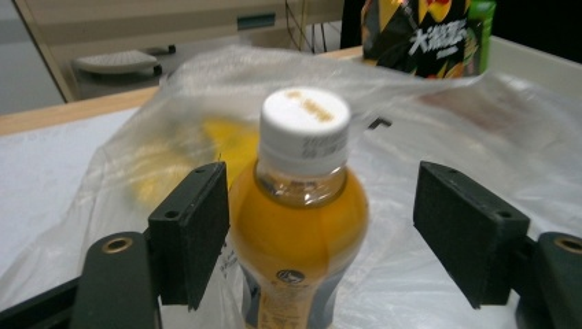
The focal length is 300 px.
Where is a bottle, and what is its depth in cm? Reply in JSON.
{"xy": [298, 202], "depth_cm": 9.1}
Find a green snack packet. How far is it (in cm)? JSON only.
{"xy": [474, 56], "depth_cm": 45.0}
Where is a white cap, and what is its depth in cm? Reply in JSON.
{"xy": [306, 113], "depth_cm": 8.7}
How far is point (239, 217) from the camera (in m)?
0.099
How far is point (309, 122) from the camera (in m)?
0.083
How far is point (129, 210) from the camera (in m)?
0.266
